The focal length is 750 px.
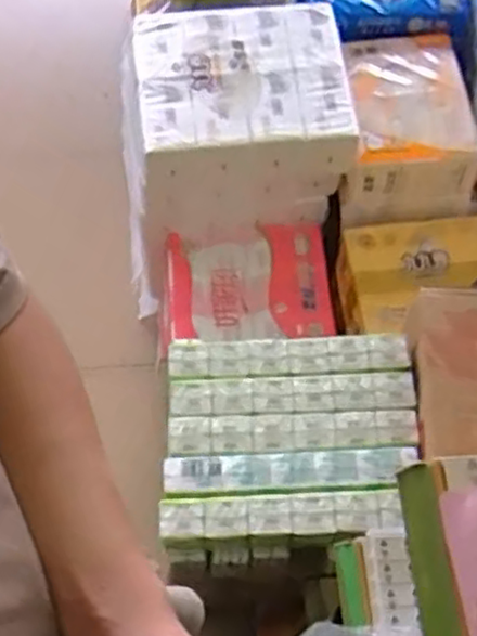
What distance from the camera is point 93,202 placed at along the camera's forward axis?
1.971m

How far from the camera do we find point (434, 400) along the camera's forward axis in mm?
963

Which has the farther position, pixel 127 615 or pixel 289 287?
pixel 289 287

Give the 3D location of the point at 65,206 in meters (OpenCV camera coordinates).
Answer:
(-0.458, -0.290, 1.992)

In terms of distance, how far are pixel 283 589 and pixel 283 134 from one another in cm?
72.0

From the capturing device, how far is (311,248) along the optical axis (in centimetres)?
139.9

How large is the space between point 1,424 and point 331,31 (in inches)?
44.04

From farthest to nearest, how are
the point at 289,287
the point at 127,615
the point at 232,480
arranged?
the point at 289,287
the point at 232,480
the point at 127,615

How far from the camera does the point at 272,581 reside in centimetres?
115.8

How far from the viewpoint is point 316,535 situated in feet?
2.965

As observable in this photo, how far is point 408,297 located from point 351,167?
23.6cm

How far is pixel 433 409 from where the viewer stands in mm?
960

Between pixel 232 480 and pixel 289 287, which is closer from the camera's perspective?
pixel 232 480

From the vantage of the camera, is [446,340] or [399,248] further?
[399,248]

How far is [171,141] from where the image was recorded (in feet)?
3.854

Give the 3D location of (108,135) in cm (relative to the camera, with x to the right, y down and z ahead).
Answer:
(-34.3, -47.5, 201.1)

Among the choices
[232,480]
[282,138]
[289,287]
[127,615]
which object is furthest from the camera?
[289,287]

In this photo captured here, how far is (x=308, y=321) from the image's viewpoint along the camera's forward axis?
1.334 meters

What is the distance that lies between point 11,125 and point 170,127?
1.011 meters

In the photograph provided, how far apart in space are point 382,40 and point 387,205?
12.31 inches

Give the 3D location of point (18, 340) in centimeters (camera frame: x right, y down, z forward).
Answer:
(-12.1, 1.3, 40.8)

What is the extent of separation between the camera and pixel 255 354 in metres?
1.021

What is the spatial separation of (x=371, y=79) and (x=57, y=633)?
1.249 meters
